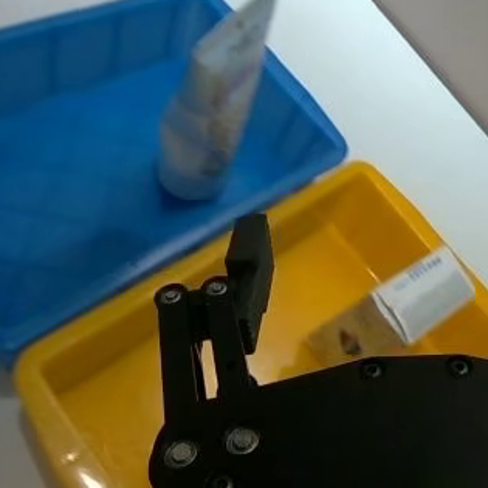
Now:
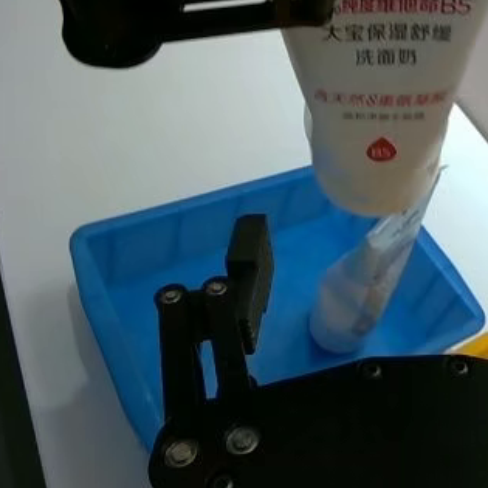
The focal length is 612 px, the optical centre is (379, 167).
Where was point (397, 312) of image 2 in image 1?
[256, 153]
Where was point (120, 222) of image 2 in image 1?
out of view
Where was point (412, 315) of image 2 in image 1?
[273, 154]
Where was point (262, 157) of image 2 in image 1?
out of view
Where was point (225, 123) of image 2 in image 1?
out of view
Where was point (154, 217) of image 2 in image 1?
out of view
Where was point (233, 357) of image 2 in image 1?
on the gripper
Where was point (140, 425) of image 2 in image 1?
out of view
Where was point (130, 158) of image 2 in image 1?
out of view
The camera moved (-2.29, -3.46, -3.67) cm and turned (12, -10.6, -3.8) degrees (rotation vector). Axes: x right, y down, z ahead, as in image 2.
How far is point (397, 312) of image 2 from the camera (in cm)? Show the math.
In image 1: (256, 153)
Lens distortion: small
With the camera's turn undone = (256, 153) rotated by (-12, 10.6, 3.8) degrees = (367, 277)
Shift in y = 277 - 312 = -35 px
Pixels from centre = 277 - 167 = 110 px
Depth = (focal length * move down - pixels from centre * move ahead) / shift = (612 * (-3.46) - 110 * (-3.67)) / (-35) = (-2117.52 - (-403.7)) / (-35) = -1713.82 / (-35) = 49.0 cm
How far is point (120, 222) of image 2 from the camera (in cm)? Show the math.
In image 1: out of view, so can't triangulate
Depth ≈ 42.0 cm
